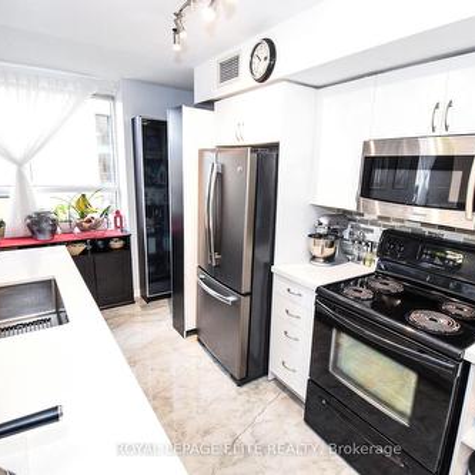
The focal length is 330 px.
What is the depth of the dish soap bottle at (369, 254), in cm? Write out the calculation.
Edge pixels: (371, 241), (369, 266)
Actual size ≈ 18.2 cm
Size in pixels = √((371 − 369)² + (266 − 241)²) = 25 px
Distance = focal length × actual size / size in pixels = 330 × 18.2 / 25 = 240.2 cm
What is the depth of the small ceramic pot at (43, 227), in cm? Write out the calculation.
Edge pixels: (25, 225), (58, 225)
Actual size ≈ 30.3 cm
Size in pixels = 58 − 25 = 33 px
Distance = focal length × actual size / size in pixels = 330 × 30.3 / 33 = 303.0 cm
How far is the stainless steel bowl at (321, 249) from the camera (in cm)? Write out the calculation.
Edge pixels: (323, 233), (323, 262)
Actual size ≈ 20.8 cm
Size in pixels = 262 − 233 = 29 px
Distance = focal length × actual size / size in pixels = 330 × 20.8 / 29 = 236.7 cm
